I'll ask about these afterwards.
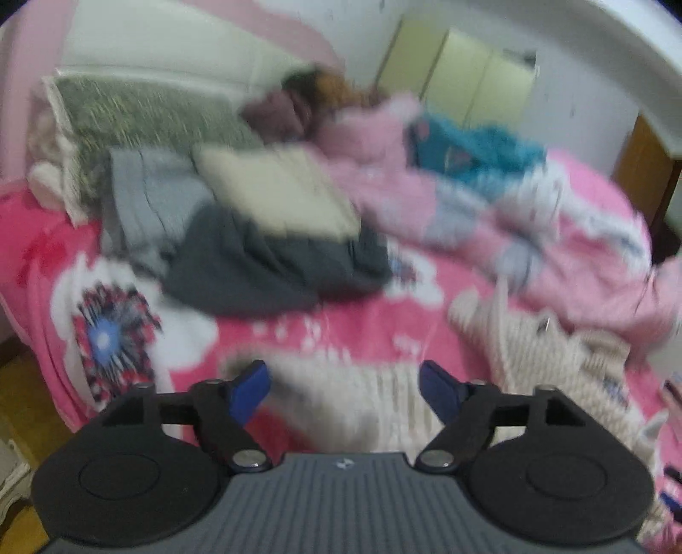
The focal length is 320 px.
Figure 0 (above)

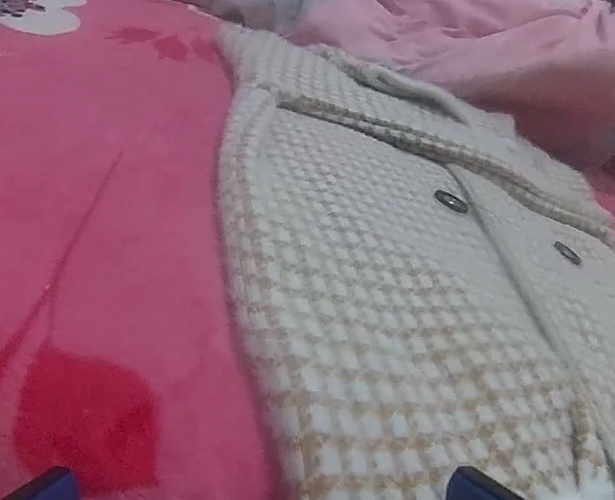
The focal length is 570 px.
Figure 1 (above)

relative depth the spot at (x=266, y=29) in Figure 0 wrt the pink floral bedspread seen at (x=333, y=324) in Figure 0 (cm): 40.9
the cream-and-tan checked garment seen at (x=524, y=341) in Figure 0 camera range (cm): 37.8
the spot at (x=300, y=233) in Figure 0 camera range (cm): 44.9
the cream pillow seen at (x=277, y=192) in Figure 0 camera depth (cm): 46.6
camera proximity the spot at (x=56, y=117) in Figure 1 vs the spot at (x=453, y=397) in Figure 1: spot at (x=453, y=397) in Figure 1
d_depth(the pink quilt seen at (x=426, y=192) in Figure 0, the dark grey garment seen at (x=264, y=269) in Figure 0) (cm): 46.7
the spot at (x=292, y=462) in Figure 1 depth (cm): 16.0
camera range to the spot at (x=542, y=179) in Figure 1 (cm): 56.1
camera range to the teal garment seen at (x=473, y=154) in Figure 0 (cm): 80.5
